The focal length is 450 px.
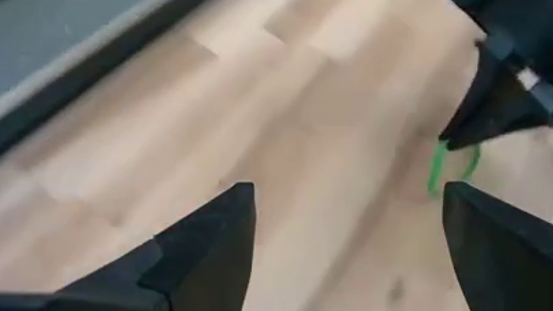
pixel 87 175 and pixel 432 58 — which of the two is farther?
pixel 432 58

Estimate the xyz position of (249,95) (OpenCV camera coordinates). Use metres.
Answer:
(-0.022, -0.051, 0.379)

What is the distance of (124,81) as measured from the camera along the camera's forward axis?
37.0 centimetres

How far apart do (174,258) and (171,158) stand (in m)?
0.279

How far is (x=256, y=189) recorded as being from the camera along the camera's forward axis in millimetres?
338

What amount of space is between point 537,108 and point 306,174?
0.556 ft

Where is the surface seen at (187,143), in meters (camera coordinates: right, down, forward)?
(-0.068, -0.010, 0.350)

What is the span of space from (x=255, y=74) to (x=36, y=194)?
0.188 metres

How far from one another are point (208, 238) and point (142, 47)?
13.60 inches

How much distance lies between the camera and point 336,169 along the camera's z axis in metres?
0.354

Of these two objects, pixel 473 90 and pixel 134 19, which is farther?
pixel 134 19

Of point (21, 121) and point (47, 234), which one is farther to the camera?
point (21, 121)

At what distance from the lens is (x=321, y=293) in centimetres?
30.6

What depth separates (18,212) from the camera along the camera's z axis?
311 mm

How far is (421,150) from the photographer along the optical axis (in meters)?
0.372

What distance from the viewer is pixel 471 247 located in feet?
0.294

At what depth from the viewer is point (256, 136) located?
0.360 m
